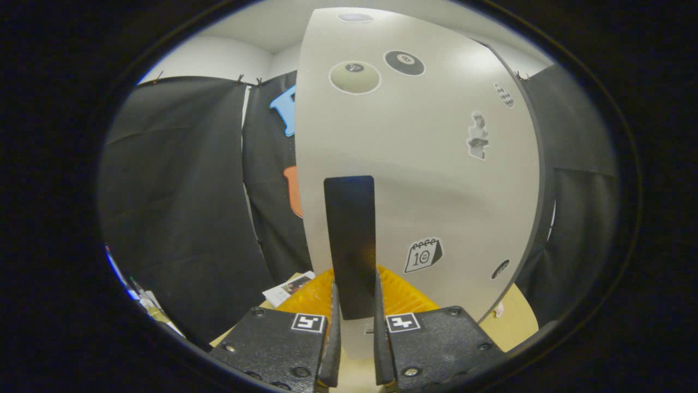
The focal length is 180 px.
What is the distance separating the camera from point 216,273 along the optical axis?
0.668 meters

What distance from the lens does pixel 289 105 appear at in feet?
2.614

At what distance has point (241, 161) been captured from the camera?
86.9 cm

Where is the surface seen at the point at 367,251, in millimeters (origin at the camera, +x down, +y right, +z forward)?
(46, 10, 125)

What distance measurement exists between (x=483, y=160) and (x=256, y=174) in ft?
3.376

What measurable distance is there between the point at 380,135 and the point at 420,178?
64 mm

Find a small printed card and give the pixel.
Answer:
(289,287)

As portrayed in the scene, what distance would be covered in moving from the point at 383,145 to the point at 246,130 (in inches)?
42.01

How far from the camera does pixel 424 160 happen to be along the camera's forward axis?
0.168 metres

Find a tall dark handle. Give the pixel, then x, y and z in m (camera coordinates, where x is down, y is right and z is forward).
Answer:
[350,240], at (0.034, -0.002, 0.122)

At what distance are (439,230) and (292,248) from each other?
92.3cm

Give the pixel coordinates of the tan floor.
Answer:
(515,322)

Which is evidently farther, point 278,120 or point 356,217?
point 278,120

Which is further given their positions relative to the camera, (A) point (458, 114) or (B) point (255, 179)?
(B) point (255, 179)

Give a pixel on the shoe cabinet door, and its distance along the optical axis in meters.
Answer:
(425, 180), 0.172 meters

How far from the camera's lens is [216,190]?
736mm

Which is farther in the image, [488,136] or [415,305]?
[488,136]

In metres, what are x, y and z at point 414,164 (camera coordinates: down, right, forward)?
(-0.039, 0.061, 0.168)

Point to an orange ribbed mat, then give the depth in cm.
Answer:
(401, 295), 9.9 cm

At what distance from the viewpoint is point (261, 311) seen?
6.4 centimetres

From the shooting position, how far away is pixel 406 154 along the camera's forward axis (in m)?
0.165

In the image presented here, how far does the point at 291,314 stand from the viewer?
69 millimetres
